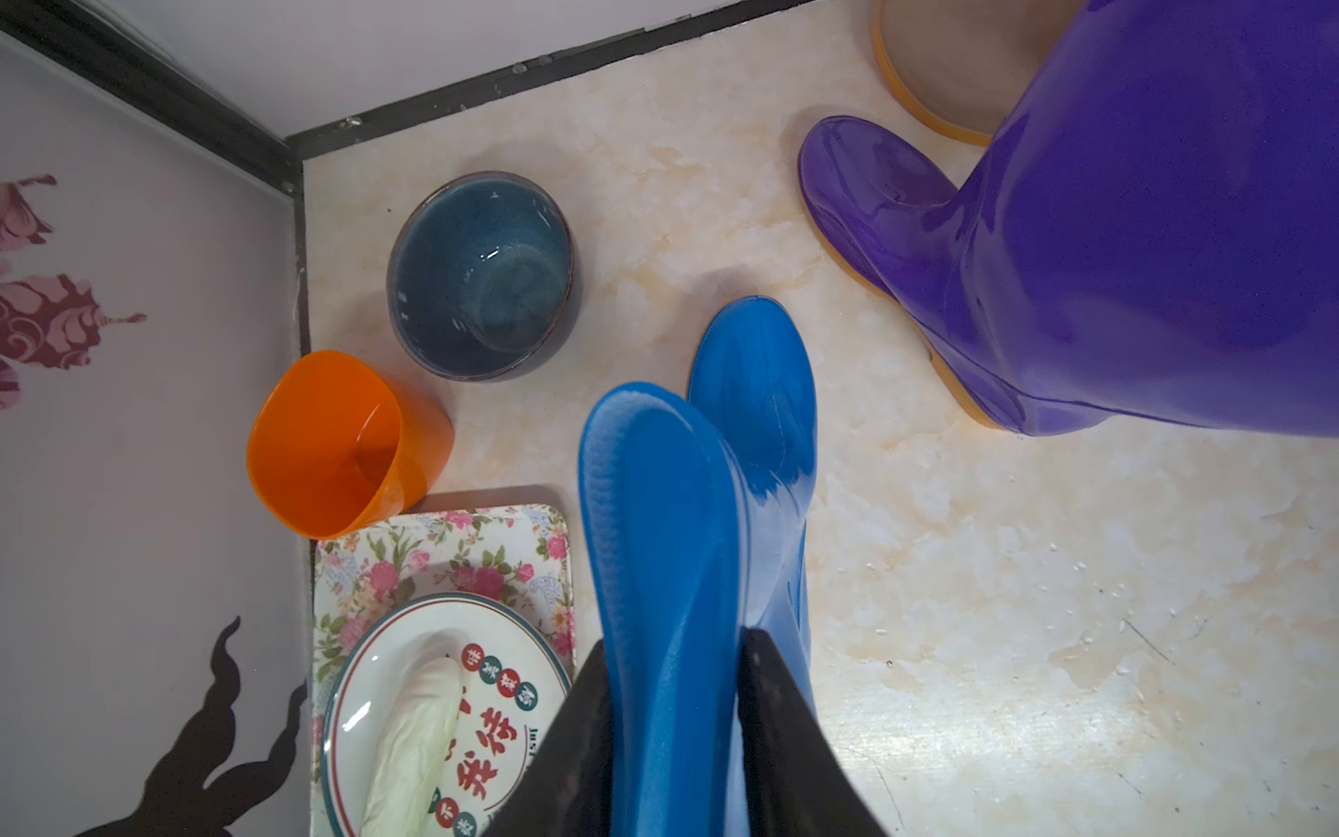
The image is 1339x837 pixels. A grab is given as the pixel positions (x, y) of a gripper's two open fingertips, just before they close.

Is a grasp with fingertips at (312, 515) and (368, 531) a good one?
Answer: No

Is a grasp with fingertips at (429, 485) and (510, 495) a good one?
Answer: No

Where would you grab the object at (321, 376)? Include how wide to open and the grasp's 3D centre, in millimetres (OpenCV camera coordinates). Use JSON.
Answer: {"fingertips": [[379, 475], [418, 529]], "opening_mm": 49, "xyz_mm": [-199, 68, 337]}

